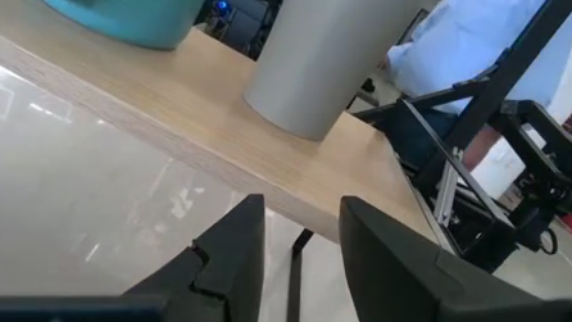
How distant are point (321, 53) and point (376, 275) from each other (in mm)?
165

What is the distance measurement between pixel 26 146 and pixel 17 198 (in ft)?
0.240

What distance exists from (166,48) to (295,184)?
130mm

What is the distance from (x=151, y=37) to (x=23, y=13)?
6.8 cm

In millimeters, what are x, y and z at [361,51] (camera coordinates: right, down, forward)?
(41, -60, 227)

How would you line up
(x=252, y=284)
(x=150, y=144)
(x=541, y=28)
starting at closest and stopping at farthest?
(x=252, y=284), (x=150, y=144), (x=541, y=28)

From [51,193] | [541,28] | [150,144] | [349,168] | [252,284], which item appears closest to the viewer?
[252,284]

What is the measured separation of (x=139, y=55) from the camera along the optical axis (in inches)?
8.96

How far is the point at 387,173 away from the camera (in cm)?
27.9

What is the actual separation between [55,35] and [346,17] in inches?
5.76

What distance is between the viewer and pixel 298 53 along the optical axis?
0.230 meters

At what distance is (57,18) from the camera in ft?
0.698

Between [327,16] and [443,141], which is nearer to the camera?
[327,16]

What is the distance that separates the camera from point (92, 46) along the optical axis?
0.206m

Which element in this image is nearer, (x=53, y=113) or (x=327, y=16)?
(x=327, y=16)

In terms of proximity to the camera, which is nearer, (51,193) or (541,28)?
(51,193)

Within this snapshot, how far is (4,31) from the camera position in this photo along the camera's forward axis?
171 millimetres

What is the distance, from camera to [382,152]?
12.65 inches

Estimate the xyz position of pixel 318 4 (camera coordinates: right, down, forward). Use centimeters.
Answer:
(1.7, -8.3, 21.6)

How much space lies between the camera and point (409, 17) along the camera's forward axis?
226 millimetres

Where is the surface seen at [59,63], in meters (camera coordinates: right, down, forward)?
(-0.099, -0.042, 0.174)

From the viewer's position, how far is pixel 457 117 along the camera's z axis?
809 mm

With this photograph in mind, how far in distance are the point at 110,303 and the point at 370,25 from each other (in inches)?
8.23
